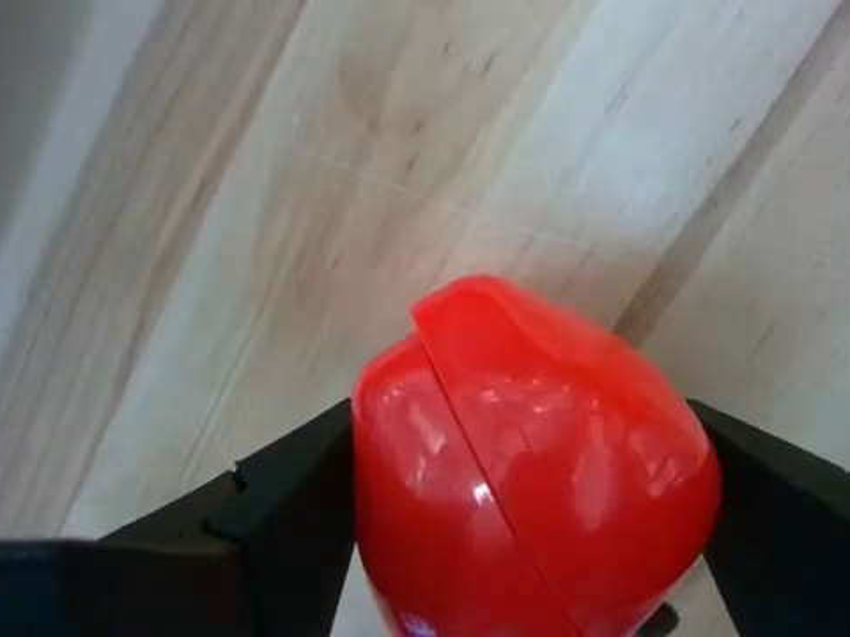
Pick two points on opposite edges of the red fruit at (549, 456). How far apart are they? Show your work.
Physical size ≈ 5.3 cm
Edge pixels: (355, 456), (716, 456)
Size in pixels = 716 - 355 = 361 px
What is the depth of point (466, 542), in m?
0.078
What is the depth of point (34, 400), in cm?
11.5
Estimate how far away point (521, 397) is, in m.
0.080
